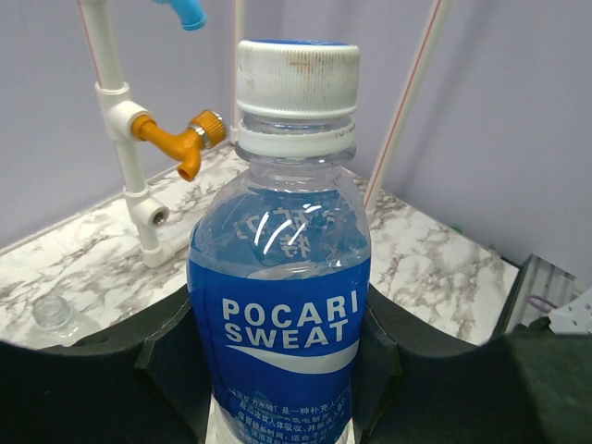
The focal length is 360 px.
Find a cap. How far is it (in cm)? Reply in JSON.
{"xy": [289, 79], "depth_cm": 7.8}
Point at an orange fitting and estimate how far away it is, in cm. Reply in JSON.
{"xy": [206, 129], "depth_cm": 39.1}
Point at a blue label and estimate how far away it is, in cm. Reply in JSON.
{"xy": [280, 338], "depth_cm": 9.0}
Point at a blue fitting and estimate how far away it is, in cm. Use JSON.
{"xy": [191, 16], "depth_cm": 27.4}
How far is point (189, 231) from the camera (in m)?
0.66
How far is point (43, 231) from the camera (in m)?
0.64
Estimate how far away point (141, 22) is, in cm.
58.7
